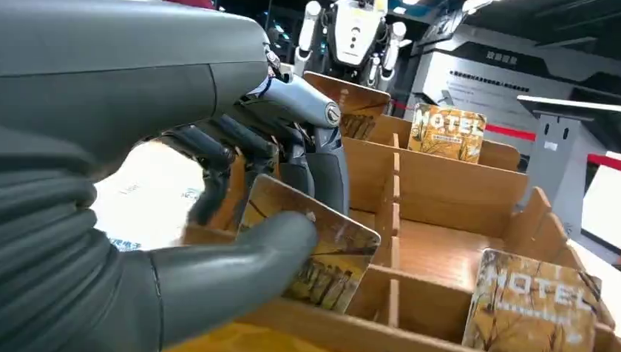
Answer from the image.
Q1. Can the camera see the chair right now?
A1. No

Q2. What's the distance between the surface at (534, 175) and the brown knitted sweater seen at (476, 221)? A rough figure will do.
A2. Not in the image

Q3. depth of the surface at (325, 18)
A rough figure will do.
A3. 222 cm

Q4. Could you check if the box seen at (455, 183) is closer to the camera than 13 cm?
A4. No

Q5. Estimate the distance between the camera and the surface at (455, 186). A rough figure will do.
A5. 22 cm

